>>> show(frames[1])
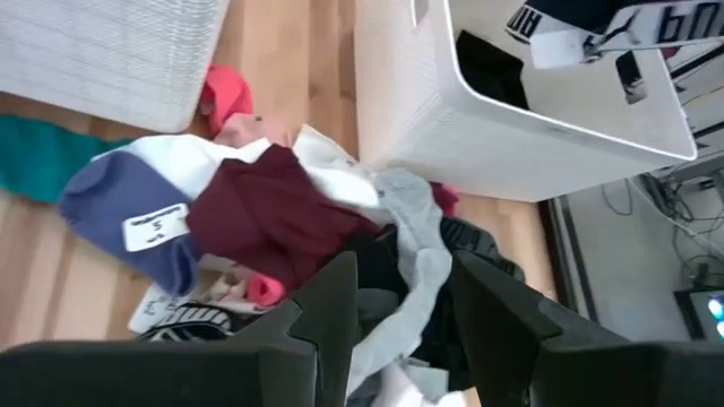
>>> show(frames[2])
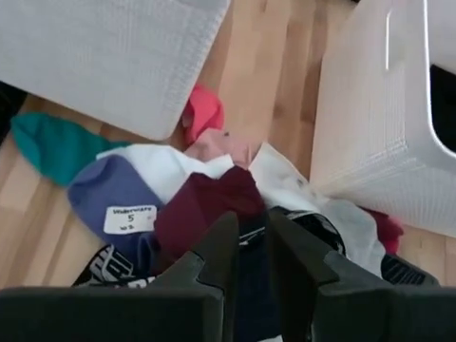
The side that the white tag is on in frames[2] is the left.
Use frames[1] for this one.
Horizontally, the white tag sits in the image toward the left.
